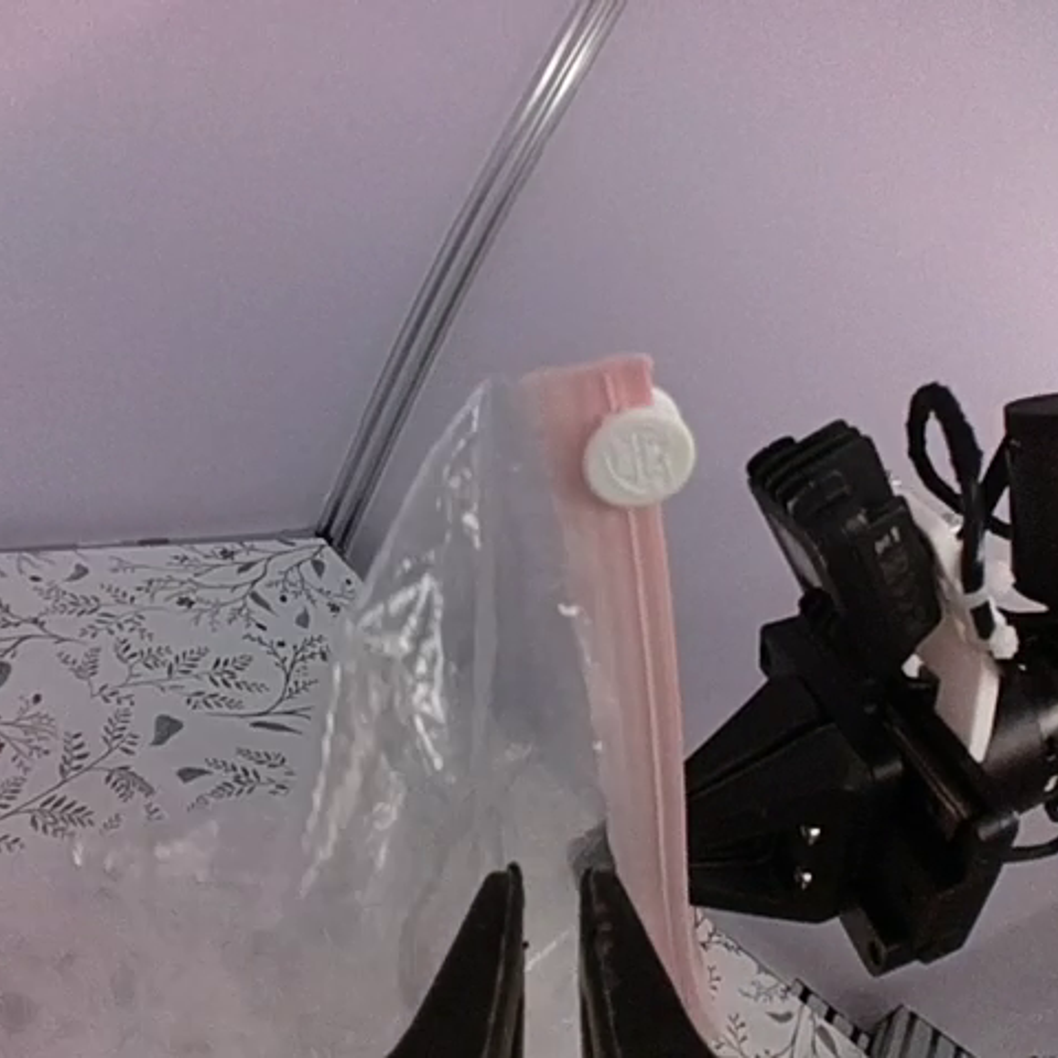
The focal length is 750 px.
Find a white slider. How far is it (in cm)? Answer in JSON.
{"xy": [640, 459], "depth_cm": 9.9}
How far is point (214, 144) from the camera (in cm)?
45.4
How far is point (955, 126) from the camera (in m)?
0.47
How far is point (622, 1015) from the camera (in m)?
0.06
